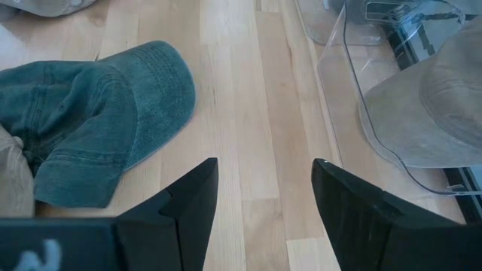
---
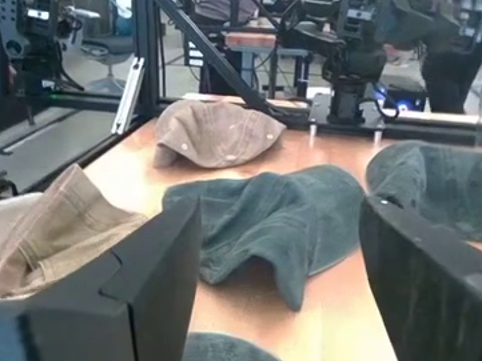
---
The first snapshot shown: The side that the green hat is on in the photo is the left.
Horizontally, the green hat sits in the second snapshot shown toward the right.
